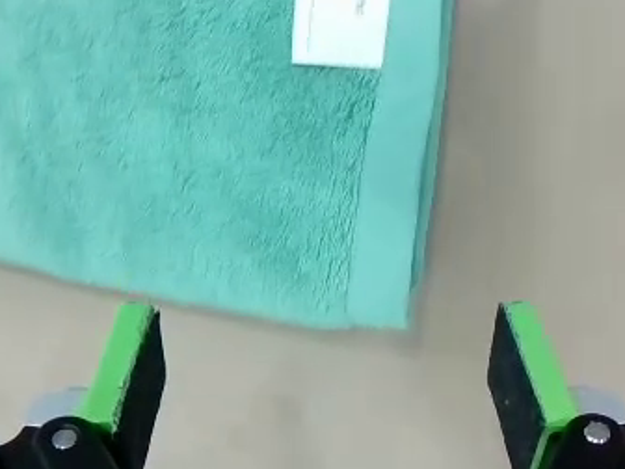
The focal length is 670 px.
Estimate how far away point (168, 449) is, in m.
0.260
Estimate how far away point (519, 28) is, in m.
0.213
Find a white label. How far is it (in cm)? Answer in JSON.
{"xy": [345, 19], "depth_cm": 21.7}
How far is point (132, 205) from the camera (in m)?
0.244
